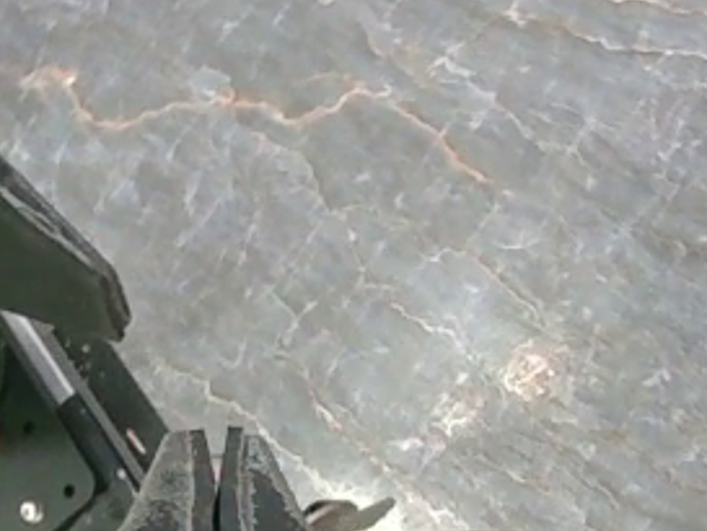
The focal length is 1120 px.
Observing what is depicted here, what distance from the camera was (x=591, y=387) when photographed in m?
0.460

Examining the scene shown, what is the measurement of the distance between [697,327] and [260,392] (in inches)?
7.35

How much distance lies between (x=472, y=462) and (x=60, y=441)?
7.60 inches

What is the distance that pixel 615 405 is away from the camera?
45.5cm

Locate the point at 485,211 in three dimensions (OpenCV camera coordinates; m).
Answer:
(0.055, -0.023, 0.493)

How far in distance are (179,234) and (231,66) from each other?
8.8cm

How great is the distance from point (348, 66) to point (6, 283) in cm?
36.3

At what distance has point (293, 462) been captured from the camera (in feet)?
1.607

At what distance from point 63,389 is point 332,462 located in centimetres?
13.8

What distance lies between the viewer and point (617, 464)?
1.474 feet

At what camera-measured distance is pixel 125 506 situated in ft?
1.640

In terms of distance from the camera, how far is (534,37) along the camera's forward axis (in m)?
0.507

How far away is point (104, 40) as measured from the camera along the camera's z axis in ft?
1.911

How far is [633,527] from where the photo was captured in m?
0.441

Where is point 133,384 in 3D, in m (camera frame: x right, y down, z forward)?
(-0.106, 0.058, 0.527)

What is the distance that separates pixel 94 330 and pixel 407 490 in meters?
0.306

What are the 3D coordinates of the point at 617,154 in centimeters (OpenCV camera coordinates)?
(10.8, -4.6, 48.3)

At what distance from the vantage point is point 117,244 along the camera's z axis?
548 mm
